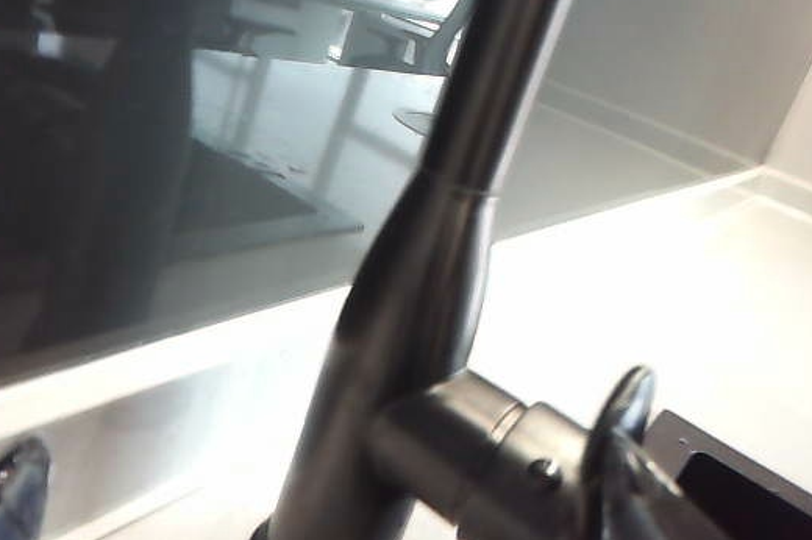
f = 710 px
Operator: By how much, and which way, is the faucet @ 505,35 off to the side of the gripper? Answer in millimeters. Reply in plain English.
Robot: The lateral offset of the faucet @ 505,35 from the gripper fingertips is 37 mm right.
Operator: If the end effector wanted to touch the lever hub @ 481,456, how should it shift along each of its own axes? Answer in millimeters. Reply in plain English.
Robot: In the gripper's frame, the offset from the fingertips to the lever hub @ 481,456 is 31 mm right, 72 mm down and 60 mm forward.
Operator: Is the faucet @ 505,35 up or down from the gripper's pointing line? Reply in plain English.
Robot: To aim directly at the faucet @ 505,35, the end effector must shift, in its own frame, up.
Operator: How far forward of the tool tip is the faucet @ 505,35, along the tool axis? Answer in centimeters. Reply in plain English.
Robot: The faucet @ 505,35 lies ahead of the gripper tips, along the gripper axis, by 10.9 cm.
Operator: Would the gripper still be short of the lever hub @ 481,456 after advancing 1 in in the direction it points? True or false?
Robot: True
